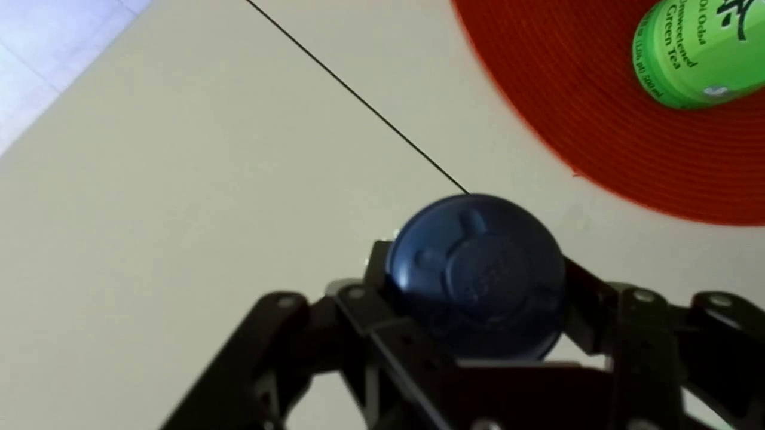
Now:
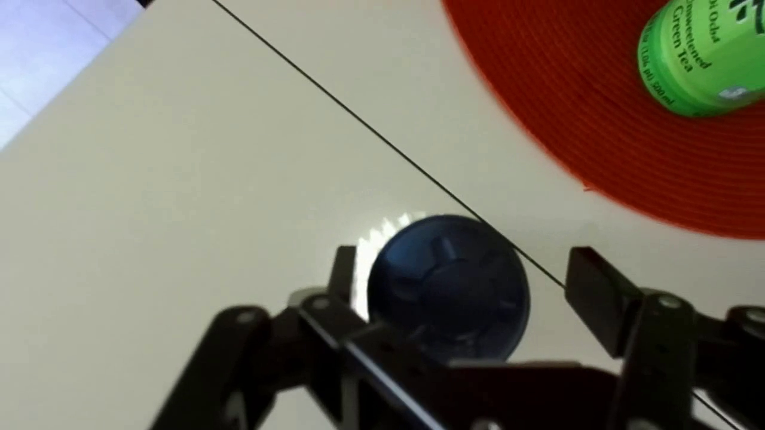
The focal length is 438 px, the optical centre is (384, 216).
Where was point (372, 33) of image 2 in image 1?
[379, 20]
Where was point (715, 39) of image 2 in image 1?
[701, 41]
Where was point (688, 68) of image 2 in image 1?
[676, 65]
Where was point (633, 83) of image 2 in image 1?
[626, 74]
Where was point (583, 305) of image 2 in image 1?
moved
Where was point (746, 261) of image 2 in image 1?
[716, 244]
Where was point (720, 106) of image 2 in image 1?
[704, 101]
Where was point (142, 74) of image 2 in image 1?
[162, 57]
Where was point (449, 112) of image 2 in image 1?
[451, 99]
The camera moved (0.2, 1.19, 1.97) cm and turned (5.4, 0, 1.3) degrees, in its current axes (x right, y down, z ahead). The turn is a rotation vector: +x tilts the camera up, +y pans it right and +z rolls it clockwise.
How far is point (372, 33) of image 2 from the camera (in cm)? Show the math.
In image 1: (379, 20)
Lens distortion: small
Without the rotation = (379, 20) rotated by (-5.4, 0, -1.3) degrees = (375, 68)
Shift in y = 68 − 33 = 35 px
Pixels from centre = 68 − 216 = -148 px
Depth = (focal length × move down − pixels from centre × move ahead) ÷ shift = (438 × 1.19 − (-148) × 1.97) ÷ 35 = (521.22 − (-291.56)) ÷ 35 = 812.78 ÷ 35 = 23.2 cm
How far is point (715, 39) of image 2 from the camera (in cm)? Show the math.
In image 1: (701, 41)
Lens distortion: small
Without the rotation = (701, 41) rotated by (-5.4, 0, -1.3) degrees = (687, 80)
Shift in y = 80 − 39 = 41 px
Pixels from centre = 80 − 216 = -136 px
Depth = (focal length × move down − pixels from centre × move ahead) ÷ shift = (438 × 1.19 − (-136) × 1.97) ÷ 41 = (521.22 − (-267.92)) ÷ 41 = 789.14 ÷ 41 = 19.2 cm
